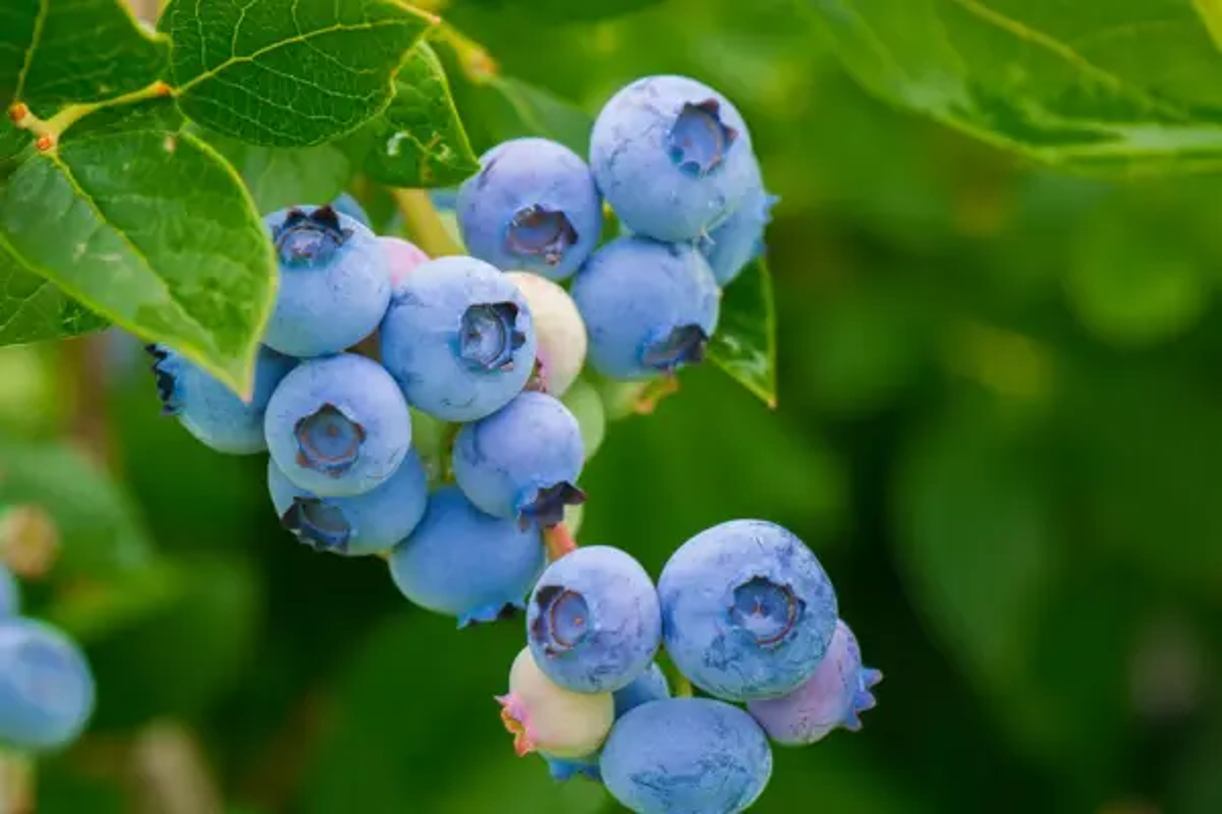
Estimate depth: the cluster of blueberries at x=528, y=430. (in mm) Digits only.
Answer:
244
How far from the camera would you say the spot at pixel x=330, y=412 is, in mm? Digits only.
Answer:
237
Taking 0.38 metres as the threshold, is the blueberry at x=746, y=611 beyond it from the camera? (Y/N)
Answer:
N.
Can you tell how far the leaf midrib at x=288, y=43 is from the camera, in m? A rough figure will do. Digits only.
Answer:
0.24
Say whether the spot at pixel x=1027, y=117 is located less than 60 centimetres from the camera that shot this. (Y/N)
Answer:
Y.
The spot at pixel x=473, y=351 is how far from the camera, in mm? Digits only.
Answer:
239
